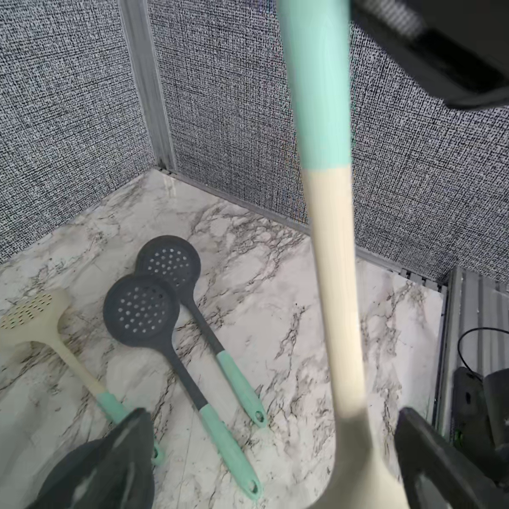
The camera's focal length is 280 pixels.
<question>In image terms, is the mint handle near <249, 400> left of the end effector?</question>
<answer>Yes.</answer>
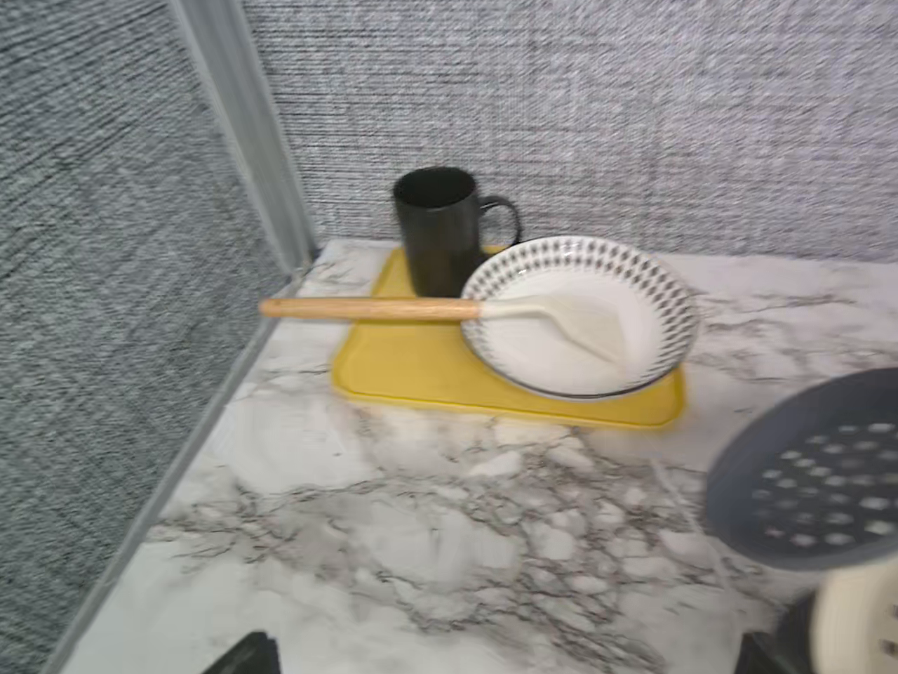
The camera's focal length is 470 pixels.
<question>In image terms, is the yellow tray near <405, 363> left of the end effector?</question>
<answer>Yes.</answer>
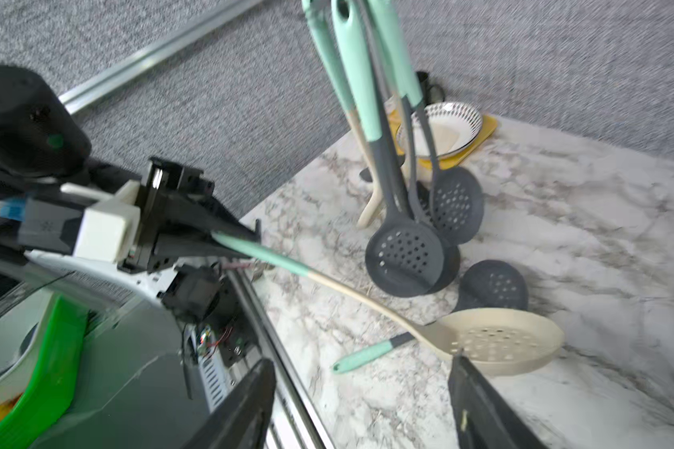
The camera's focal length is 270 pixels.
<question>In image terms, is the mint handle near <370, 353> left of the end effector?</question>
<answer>No.</answer>
